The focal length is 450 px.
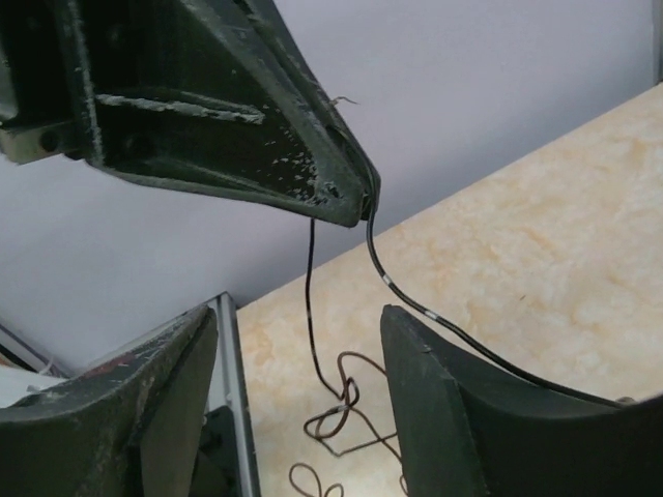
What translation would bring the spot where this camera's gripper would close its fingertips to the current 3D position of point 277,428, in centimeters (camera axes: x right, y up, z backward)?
(-4.7, -16.8, -31.8)

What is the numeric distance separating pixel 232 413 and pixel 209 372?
1.321 ft

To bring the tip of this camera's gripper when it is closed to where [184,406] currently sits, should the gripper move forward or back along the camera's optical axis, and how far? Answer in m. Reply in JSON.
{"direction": "back", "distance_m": 0.045}

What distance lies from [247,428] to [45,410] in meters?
0.46

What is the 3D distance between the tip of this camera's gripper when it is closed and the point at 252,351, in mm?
444

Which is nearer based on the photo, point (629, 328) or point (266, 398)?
point (629, 328)

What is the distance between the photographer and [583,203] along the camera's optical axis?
522mm

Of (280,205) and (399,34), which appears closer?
(280,205)

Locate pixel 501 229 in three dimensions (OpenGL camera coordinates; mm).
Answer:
(204, 23, -545)

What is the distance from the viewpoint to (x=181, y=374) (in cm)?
10.2

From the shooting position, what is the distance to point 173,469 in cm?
9.6

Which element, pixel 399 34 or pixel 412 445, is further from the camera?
pixel 399 34

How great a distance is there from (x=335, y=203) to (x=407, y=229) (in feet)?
1.67

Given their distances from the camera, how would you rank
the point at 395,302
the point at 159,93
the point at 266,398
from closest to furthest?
the point at 159,93
the point at 266,398
the point at 395,302

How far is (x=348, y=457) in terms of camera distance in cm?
41.1

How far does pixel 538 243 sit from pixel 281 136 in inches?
18.06

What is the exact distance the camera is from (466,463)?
0.07 m

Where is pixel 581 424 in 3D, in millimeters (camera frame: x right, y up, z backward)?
(24, -17, -44)

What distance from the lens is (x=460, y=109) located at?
62.1cm

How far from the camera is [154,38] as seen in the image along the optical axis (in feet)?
0.39

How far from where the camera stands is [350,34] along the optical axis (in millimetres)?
534

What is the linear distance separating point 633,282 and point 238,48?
446 millimetres

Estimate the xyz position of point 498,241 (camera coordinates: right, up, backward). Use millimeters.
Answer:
(196, 8, -532)

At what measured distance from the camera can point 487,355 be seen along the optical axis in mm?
417

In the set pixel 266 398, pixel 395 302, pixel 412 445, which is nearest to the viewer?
pixel 412 445

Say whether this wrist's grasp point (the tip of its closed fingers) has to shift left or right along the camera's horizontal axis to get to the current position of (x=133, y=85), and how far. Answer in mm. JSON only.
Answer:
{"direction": "left", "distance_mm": 48}

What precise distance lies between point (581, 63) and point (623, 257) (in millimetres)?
331
